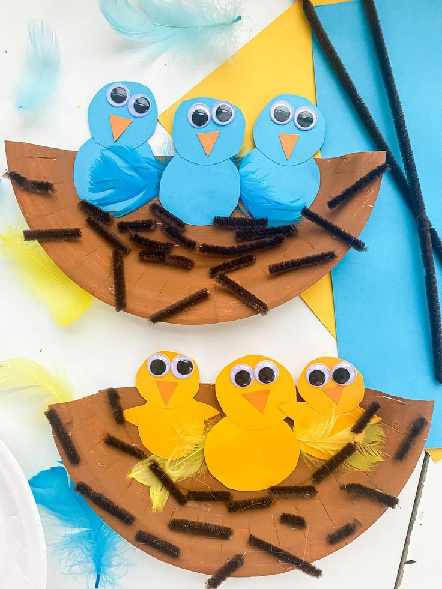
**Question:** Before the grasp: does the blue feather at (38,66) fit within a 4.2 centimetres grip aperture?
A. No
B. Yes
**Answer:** B.

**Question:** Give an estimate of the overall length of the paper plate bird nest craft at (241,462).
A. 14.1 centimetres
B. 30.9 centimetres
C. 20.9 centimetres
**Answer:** C.

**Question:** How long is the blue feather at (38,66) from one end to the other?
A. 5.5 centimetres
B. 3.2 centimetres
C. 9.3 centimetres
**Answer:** A.

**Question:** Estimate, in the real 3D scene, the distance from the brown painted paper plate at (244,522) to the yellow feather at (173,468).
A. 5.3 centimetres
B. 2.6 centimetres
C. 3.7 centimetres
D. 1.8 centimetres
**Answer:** A.

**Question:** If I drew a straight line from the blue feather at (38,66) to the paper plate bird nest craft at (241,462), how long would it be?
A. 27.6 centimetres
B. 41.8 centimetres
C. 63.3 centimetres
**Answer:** A.

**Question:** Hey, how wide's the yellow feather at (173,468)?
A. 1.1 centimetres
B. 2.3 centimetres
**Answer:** B.

